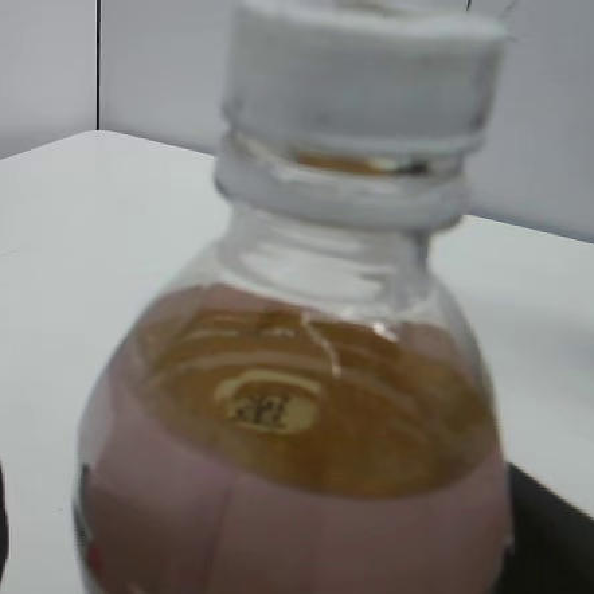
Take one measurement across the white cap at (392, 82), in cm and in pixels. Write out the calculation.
Real size: about 24.1 cm
Edges: (229, 65), (493, 93)
Apparent size = sqrt((493 - 229)^2 + (93 - 65)^2) = 265 px
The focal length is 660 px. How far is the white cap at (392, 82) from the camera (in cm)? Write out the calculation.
Depth = focal length * real size / apparent size = 660 * 24.1 / 265 = 60.0 cm
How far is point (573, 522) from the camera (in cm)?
9.1
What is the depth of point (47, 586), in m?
0.23
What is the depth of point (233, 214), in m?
0.55
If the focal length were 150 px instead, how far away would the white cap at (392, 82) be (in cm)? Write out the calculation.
Depth = focal length * real size / apparent size = 150 * 24.1 / 265 = 13.6 cm
